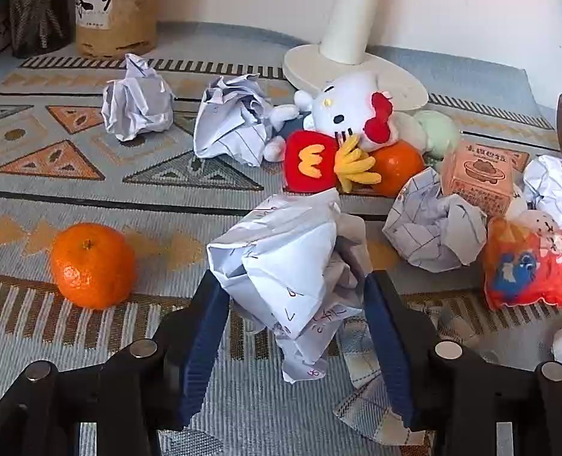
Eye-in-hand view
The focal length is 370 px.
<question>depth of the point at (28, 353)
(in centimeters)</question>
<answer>12.6 centimeters</answer>
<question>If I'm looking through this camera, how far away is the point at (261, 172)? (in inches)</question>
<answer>9.3 inches</answer>
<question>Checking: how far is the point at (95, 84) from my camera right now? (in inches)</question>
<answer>11.2 inches</answer>
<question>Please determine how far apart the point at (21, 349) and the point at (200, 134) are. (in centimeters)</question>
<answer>16.0 centimeters</answer>
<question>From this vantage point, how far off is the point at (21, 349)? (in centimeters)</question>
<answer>12.6 centimeters</answer>
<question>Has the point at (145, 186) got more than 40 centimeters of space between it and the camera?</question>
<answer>no</answer>
